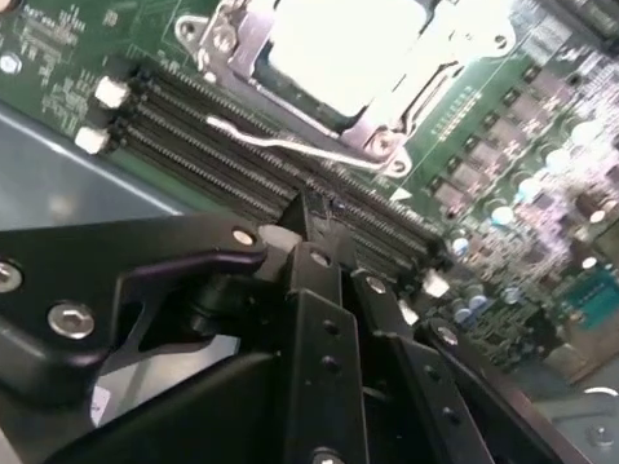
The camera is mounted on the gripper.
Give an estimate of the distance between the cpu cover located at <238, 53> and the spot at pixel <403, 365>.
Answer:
~0.129 m.
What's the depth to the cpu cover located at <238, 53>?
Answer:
~0.179 m.
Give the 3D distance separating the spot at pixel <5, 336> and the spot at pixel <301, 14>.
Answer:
~0.143 m.
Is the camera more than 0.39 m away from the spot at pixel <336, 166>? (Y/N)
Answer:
N.
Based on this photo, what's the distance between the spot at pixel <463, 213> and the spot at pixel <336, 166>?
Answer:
~0.057 m.
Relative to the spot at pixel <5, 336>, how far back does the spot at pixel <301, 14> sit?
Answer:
~0.110 m.
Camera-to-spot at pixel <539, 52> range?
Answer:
~0.185 m.
